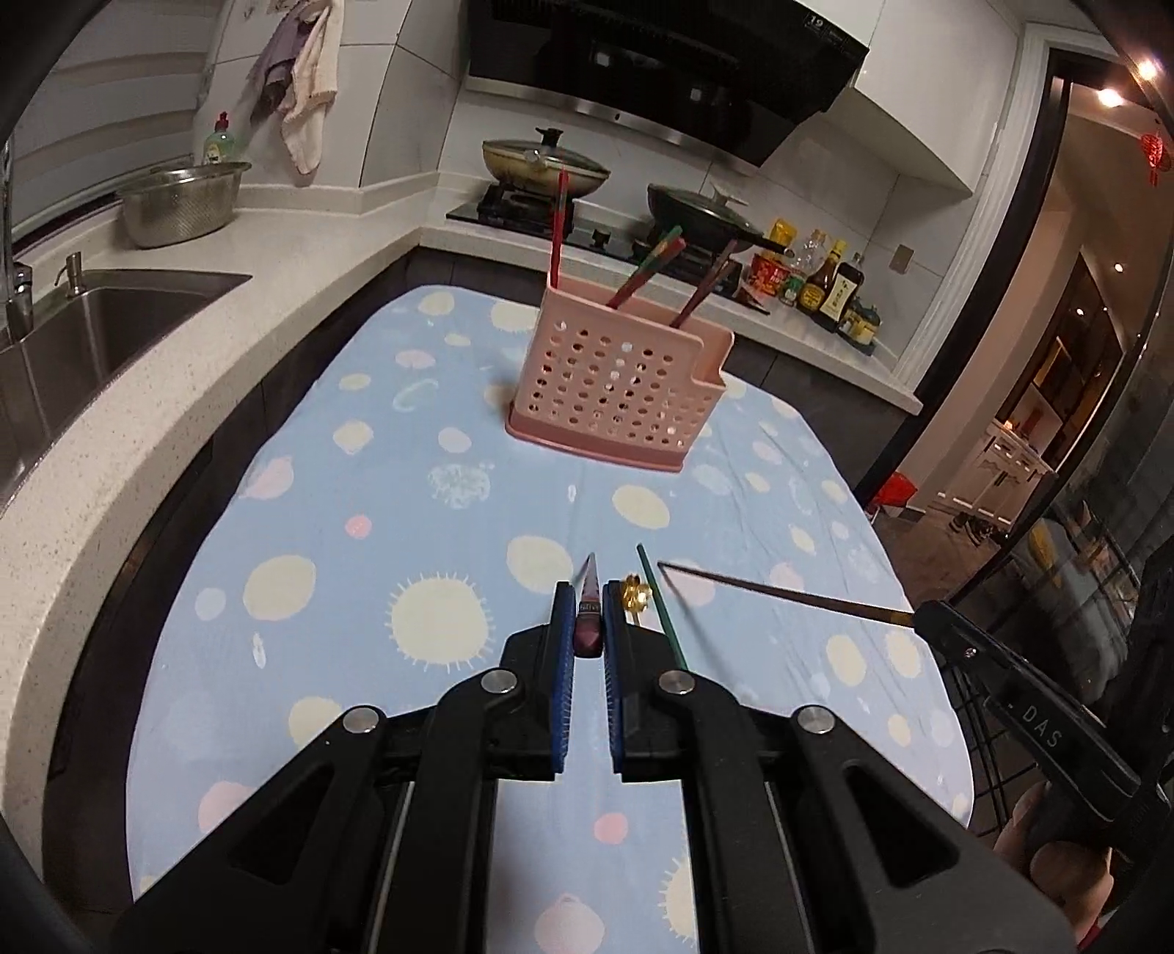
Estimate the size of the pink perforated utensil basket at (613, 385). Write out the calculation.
Real span ≈ 15.9 cm
Edge pixels: (599, 459), (647, 300)
Span in pixels = √((647 - 599)² + (459 - 300)²) = 166 px
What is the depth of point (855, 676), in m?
0.324
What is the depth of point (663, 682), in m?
0.079
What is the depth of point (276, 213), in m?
0.601
